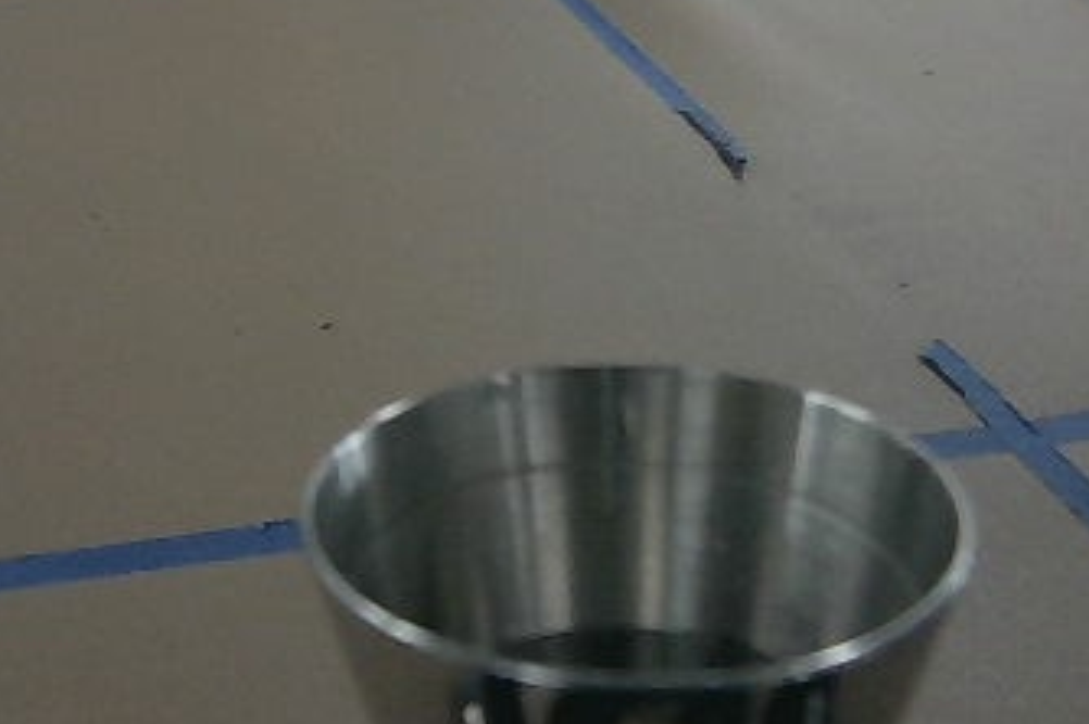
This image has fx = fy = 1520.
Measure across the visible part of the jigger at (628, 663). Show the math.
Physical span ≈ 4.5 cm
Edge pixels: (350, 663), (921, 663)
Span in the image = 921 − 350 = 571 px
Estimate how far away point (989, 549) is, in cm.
30.4
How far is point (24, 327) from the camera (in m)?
0.375
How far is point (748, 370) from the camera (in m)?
0.365
